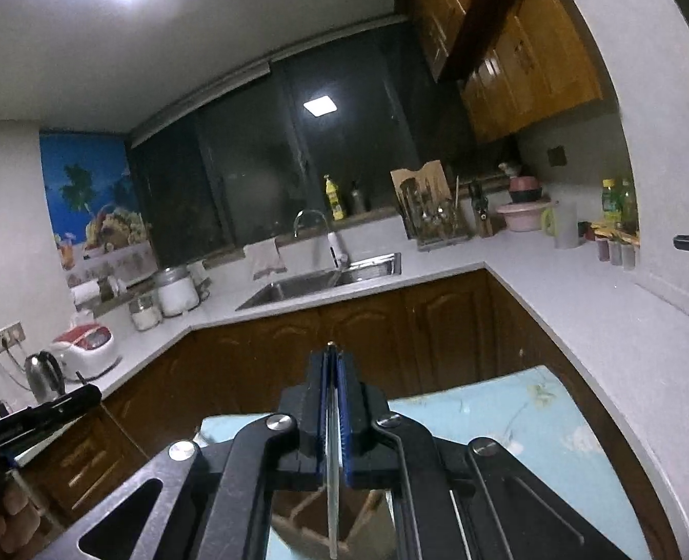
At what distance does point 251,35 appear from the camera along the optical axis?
4.547ft

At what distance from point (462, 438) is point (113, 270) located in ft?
7.186

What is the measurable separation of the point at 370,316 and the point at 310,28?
5.721 ft

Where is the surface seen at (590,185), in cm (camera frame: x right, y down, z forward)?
(102.3, -38.2, 96.8)

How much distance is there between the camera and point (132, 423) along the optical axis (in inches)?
38.33

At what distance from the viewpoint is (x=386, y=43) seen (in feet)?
5.180

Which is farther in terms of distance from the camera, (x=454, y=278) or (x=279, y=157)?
(x=279, y=157)

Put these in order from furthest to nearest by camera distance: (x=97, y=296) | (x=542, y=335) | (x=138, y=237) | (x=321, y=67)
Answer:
(x=138, y=237), (x=321, y=67), (x=97, y=296), (x=542, y=335)

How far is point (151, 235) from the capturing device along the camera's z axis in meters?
2.167

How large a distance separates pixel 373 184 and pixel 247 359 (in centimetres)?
121.1

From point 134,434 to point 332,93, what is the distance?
83.59 inches

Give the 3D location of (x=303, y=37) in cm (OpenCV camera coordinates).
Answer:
(-23.8, -155.8, 157.5)

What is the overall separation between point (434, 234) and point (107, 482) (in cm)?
184.0

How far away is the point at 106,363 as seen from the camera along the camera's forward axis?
104.9 centimetres

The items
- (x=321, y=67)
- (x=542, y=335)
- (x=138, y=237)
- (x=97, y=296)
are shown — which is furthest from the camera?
(x=138, y=237)

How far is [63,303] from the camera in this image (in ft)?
3.924

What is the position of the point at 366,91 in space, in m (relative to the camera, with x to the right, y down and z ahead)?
(0.148, -1.163, 1.705)

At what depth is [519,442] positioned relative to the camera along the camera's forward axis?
1.284 feet

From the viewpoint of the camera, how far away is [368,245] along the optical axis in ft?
5.827

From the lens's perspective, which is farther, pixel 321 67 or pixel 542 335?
pixel 321 67

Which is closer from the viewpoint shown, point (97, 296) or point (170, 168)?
point (97, 296)

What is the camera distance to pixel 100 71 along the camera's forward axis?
1034mm

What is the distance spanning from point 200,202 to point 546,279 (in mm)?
2146
